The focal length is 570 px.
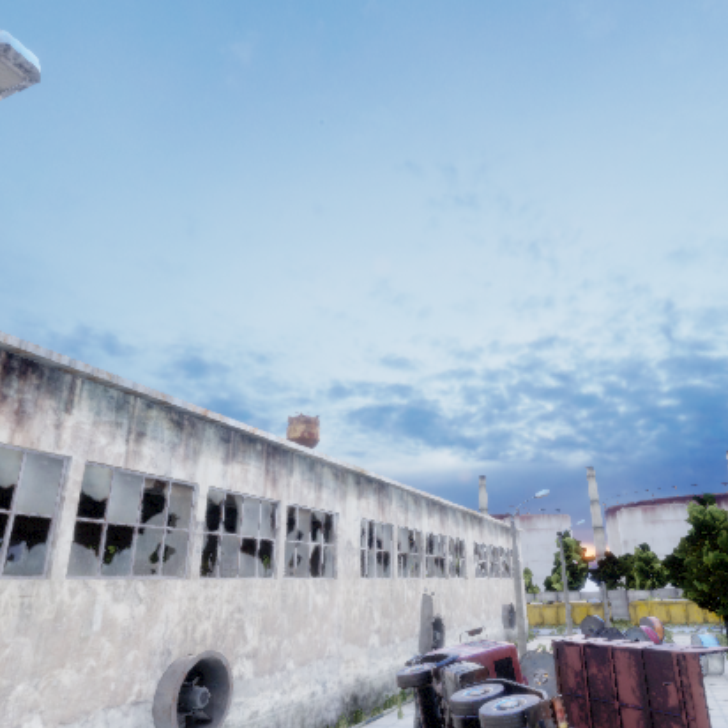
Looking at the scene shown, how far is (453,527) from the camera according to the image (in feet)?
120

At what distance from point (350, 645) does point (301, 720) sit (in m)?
4.02

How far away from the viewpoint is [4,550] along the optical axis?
12204 millimetres

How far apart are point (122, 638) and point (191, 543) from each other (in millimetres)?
3051

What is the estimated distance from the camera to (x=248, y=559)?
1647 inches

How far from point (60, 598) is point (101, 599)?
1.03 metres

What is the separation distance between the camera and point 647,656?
14.4 metres

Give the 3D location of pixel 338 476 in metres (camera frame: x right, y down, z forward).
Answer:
(-0.93, 4.94, 24.34)

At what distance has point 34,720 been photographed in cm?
1189

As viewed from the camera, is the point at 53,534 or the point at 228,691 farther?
the point at 228,691

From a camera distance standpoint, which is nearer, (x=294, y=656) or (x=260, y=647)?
(x=260, y=647)

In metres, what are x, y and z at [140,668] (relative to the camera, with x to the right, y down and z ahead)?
(-5.32, 7.50, 14.20)

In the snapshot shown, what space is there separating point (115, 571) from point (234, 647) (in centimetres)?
2204

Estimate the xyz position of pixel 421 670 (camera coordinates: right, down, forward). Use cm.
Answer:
(173, 886, 1573)

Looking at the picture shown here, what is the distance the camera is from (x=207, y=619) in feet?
53.7

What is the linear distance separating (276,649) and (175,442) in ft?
26.0

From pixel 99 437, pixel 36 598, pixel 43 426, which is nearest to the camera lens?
pixel 36 598

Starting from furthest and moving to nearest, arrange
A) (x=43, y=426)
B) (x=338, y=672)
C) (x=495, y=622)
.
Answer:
(x=495, y=622), (x=338, y=672), (x=43, y=426)

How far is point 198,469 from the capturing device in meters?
17.2

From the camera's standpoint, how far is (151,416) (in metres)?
16.0

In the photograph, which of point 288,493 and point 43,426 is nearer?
point 43,426

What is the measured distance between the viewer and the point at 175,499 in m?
20.6

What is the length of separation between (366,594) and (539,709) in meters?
15.3
